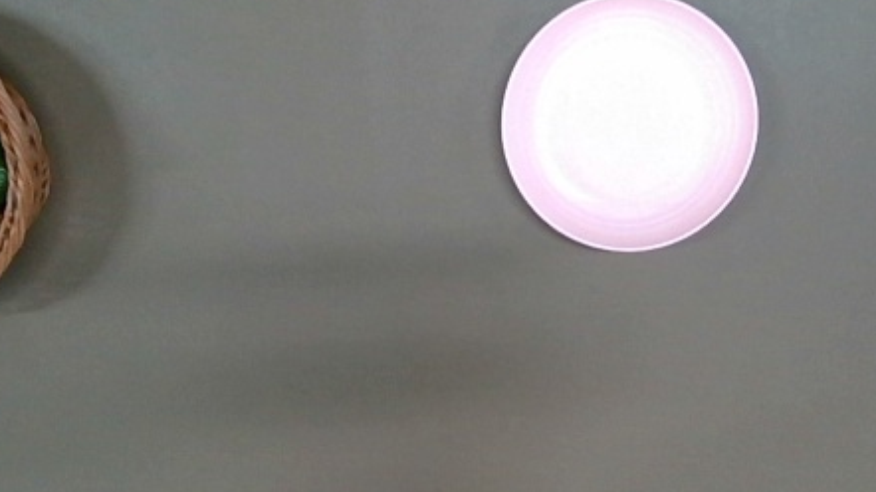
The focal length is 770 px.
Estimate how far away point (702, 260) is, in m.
0.63
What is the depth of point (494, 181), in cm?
62.2
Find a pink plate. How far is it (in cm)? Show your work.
Pixel: (631, 96)
Edges: (538, 213), (722, 29)
Apparent size = sqrt((722 - 538)**2 + (213 - 29)**2) = 260 px
Actual size ~ 19.8 cm
Distance from the camera = focal length * actual size / apparent size = 770 * 19.8 / 260 = 58.6 cm
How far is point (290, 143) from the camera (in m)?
0.62
